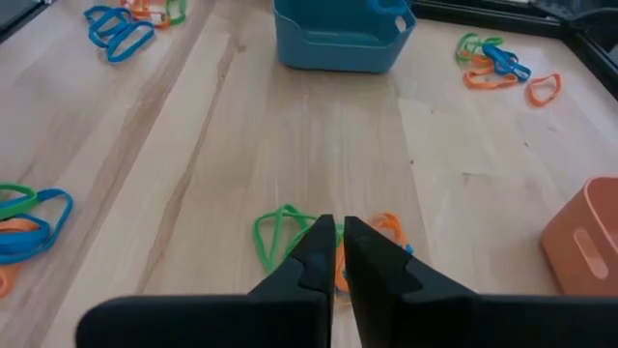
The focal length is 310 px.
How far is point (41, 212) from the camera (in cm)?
21.3
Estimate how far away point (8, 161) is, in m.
0.234
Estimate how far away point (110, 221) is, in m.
0.215
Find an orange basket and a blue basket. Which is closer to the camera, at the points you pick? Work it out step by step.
Orange basket: at (580, 232), depth ≈ 20.5 cm
Blue basket: at (342, 35), depth ≈ 40.4 cm
Comparison: 20.5 < 40.4
Closer to the camera: orange basket
